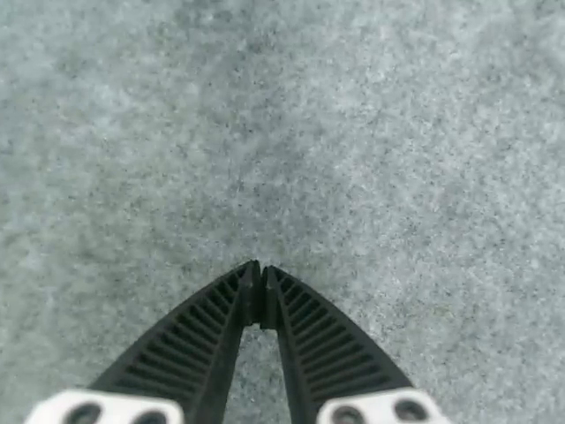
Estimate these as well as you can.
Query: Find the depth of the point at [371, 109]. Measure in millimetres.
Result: 142 mm
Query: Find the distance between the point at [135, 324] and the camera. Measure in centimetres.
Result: 13.1 cm
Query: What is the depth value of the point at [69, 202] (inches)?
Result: 5.3 in
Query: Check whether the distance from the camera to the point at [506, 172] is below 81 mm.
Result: no
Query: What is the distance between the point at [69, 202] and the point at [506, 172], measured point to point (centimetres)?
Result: 15.2 cm
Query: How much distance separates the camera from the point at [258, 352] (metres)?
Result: 0.132 m
